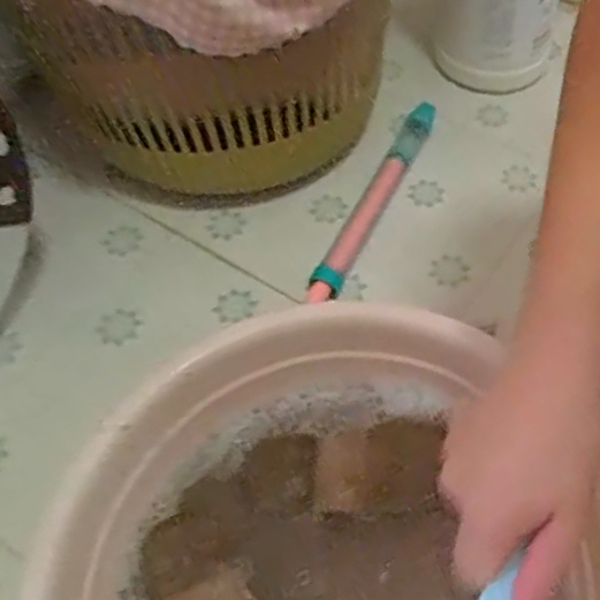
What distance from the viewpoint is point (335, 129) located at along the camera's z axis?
73.7 centimetres

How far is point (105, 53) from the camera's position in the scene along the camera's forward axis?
0.608 m

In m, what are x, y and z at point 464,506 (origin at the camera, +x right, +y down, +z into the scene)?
(0.082, 0.101, 0.353)

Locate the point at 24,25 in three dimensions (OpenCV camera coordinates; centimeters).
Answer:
(-19.6, -20.3, 57.4)

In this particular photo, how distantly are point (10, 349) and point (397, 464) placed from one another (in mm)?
385

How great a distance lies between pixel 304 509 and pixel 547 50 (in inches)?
23.81

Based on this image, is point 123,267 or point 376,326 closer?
point 376,326

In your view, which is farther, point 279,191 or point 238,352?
point 279,191

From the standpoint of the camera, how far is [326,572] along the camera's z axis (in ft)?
1.622

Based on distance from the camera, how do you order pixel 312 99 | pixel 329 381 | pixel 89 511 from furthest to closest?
pixel 312 99, pixel 329 381, pixel 89 511

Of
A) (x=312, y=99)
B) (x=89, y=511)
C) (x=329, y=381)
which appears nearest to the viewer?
(x=89, y=511)

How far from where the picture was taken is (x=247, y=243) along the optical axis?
2.476ft

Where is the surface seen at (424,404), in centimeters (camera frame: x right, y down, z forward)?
(9.6, 7.9, 54.3)

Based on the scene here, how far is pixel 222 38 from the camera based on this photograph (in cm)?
54.8

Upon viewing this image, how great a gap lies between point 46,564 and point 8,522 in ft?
0.630

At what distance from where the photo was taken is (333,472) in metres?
0.533

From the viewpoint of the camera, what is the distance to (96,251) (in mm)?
762

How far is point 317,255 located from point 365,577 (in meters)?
0.345

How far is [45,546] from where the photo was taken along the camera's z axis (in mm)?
464

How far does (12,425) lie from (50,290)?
0.438 ft

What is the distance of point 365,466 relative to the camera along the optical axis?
53.1 cm

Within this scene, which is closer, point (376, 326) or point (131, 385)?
point (376, 326)

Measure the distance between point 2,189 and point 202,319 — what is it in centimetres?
19.6
